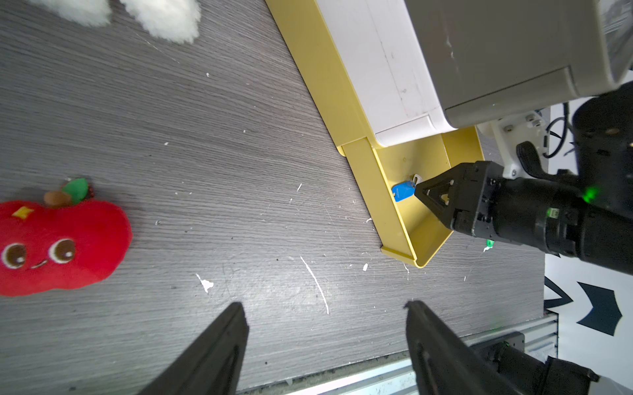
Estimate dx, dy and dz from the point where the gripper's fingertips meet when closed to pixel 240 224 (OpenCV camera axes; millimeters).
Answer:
(-84, -17, 130)

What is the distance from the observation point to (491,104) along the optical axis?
0.446 feet

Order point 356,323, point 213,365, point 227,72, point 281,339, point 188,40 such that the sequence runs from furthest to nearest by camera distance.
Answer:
point 356,323 > point 281,339 > point 227,72 > point 188,40 > point 213,365

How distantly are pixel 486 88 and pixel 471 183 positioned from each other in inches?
4.05

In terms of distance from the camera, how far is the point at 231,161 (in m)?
0.222

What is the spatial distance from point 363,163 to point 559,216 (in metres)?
0.169

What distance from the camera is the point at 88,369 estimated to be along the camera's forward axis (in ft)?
0.561

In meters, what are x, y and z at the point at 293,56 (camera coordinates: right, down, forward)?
(-0.033, -0.142, 0.251)

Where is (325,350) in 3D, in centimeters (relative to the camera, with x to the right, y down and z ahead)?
(0.3, 18.3, 26.9)

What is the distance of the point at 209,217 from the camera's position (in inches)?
8.33

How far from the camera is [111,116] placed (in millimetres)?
179

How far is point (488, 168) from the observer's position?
0.202 meters

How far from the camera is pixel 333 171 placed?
0.915 feet

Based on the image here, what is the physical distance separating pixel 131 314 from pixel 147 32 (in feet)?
0.740

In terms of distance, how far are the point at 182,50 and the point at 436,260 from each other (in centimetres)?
42.7

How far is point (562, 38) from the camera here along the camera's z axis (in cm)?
10.0

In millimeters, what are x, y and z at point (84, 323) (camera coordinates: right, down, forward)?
(-184, 97, 170)

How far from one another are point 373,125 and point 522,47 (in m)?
0.116

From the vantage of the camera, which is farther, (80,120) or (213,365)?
(80,120)

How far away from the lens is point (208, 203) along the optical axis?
211 mm

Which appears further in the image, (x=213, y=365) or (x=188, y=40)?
(x=188, y=40)

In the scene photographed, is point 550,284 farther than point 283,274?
Yes

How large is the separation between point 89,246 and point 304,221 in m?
0.175

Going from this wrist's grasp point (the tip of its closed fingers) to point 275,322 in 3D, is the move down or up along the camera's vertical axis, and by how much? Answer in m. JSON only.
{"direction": "down", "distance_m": 0.084}

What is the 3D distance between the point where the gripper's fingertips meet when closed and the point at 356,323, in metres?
0.232

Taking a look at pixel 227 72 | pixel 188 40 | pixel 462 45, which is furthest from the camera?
pixel 227 72

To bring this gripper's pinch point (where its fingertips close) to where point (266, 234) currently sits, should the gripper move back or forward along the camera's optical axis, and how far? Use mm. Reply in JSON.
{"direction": "forward", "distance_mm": 142}
